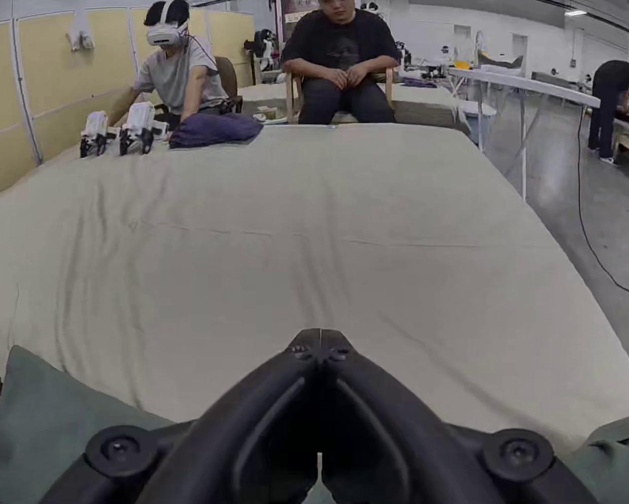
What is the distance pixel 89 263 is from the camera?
399 mm

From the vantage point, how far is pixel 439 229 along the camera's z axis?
43.0 centimetres

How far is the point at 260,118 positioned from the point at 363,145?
1.246m

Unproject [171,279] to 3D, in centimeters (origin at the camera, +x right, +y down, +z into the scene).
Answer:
(-19.6, 4.3, 37.0)

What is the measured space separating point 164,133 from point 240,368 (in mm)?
1138

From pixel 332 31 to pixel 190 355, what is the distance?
4.896 feet

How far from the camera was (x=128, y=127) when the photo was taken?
34.85 inches

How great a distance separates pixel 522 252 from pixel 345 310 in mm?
288

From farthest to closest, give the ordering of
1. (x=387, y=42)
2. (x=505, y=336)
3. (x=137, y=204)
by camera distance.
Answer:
(x=387, y=42) → (x=137, y=204) → (x=505, y=336)

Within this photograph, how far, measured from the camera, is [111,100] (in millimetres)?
1559

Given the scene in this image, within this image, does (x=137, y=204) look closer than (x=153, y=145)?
Yes

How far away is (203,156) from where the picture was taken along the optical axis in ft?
2.561

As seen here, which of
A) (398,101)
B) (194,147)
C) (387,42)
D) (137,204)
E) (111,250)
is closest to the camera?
(111,250)

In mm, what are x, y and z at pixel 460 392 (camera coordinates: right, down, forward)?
(130, 133, 226)

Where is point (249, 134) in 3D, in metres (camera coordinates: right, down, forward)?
(-0.218, -0.386, 0.889)

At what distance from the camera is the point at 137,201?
572 millimetres

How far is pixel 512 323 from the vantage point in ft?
0.902

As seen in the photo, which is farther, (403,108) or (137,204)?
(403,108)

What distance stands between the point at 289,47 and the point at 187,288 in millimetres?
1362

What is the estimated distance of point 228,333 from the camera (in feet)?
0.985

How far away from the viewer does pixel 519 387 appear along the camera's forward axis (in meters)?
0.214

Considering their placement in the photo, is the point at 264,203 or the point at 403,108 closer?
the point at 264,203

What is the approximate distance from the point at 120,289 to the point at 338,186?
434 millimetres
